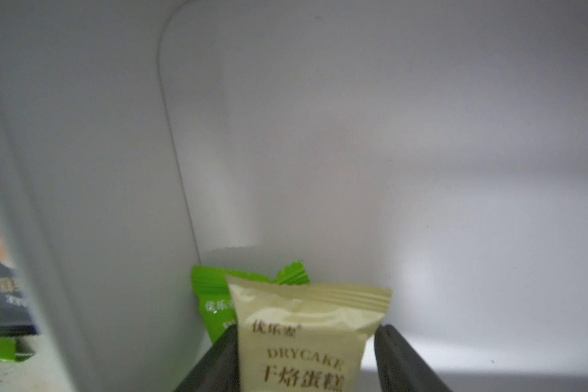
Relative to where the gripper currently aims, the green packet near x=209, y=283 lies 3.6 centimetres to the left and 1.9 centimetres up.
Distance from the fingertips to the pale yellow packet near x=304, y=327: 3.1 centimetres.
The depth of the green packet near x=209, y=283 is 8.9 centimetres.
